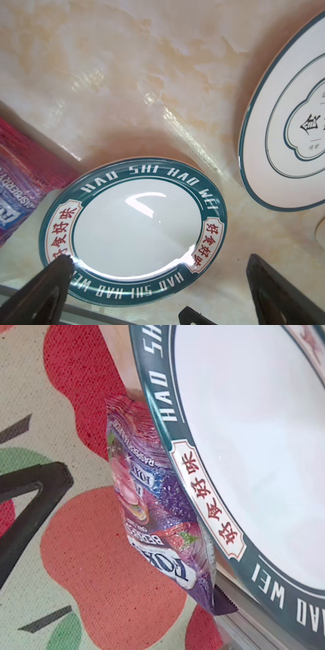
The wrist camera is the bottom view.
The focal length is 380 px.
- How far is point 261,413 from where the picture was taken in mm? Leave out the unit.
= 146
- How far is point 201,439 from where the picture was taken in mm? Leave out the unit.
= 219
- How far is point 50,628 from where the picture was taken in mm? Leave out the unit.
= 441
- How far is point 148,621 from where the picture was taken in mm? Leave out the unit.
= 474
